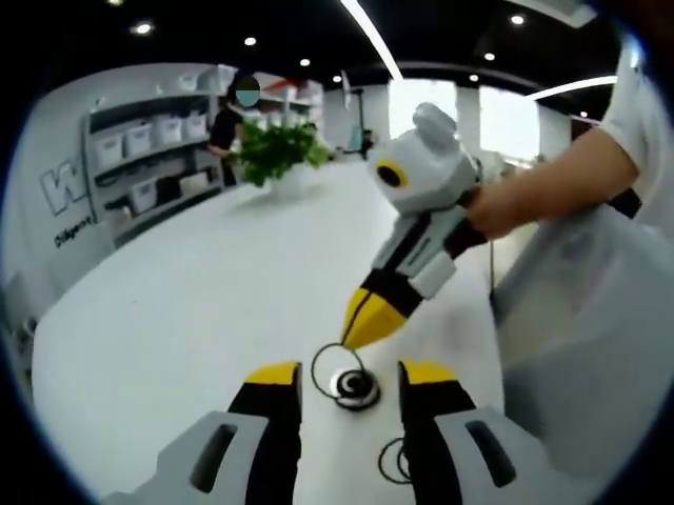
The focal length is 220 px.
Prompt: Please tell me the depth of pixel [512, 359] as seen from the camera.
Response: 18.9 centimetres

Prompt: What's the camera depth reading for the wheel seen at [353, 389]?
Response: 16.4 centimetres

Prompt: Taking 94 centimetres as the threshold, is pixel [364, 231] beyond it from the camera?
Response: No

Prompt: Range to pixel [487, 340]?
Response: 20.9 centimetres

Prompt: Say how much deeper pixel [372, 71] sits than pixel [170, 294].
Response: 342.8 centimetres

Prompt: Estimate how far from the lens pixel [352, 167] is.
Response: 144.1 centimetres

Prompt: How far from the wheel seen at [353, 389] is pixel [364, 231]?
Response: 36.2 centimetres

